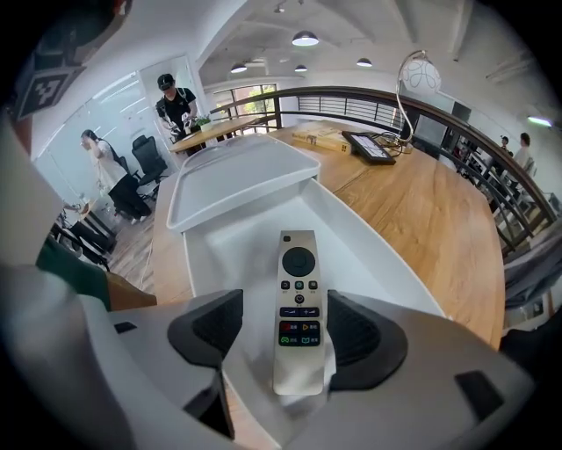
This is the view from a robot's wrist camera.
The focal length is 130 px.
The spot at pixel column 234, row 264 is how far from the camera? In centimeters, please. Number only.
15.4
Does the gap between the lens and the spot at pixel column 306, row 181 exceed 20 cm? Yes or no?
No
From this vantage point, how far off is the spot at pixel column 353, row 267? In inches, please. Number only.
5.5
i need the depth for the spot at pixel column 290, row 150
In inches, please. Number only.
7.4
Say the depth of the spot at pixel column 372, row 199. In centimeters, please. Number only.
22.0
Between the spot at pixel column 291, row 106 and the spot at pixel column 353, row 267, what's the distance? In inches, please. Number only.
315.1
